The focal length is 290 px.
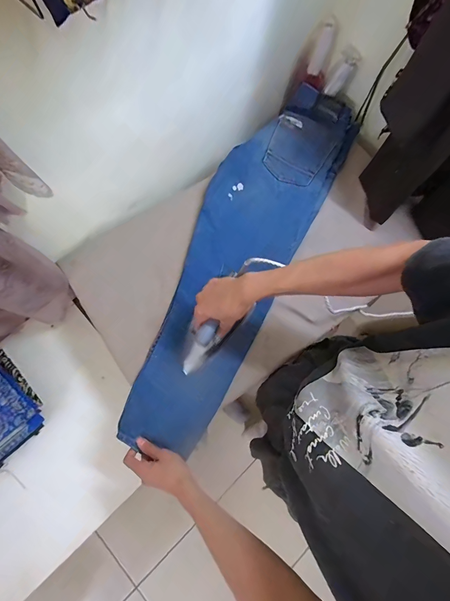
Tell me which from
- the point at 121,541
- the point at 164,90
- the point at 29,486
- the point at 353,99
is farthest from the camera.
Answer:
the point at 121,541

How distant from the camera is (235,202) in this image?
69.7 cm

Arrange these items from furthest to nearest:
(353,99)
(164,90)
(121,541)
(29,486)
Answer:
1. (121,541)
2. (353,99)
3. (29,486)
4. (164,90)

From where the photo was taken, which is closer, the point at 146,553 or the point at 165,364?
the point at 165,364

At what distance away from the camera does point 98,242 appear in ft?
2.346

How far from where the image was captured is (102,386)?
2.370 feet

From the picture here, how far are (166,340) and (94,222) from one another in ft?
1.108

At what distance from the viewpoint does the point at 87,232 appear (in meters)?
0.695

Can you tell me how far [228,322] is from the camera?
51.9cm

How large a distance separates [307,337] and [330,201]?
1.168ft

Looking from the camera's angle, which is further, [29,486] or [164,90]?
[29,486]

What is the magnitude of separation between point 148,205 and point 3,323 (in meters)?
0.429

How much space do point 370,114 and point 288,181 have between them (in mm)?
283

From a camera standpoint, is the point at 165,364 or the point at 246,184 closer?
the point at 165,364

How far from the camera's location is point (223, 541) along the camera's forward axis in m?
0.408

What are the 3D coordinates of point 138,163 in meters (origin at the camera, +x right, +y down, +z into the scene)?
(-0.204, -0.322, 0.684)

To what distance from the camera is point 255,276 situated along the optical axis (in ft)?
1.590

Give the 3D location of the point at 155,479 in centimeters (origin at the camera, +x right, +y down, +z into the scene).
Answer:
(-12.3, 31.6, 51.4)

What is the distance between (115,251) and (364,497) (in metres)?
0.676

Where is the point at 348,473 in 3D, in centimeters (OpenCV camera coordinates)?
(12.5, 17.4, 29.3)

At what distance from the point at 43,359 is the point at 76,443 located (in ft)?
0.742

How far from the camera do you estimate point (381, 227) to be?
68.3cm

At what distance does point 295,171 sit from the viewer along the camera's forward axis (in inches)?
28.73
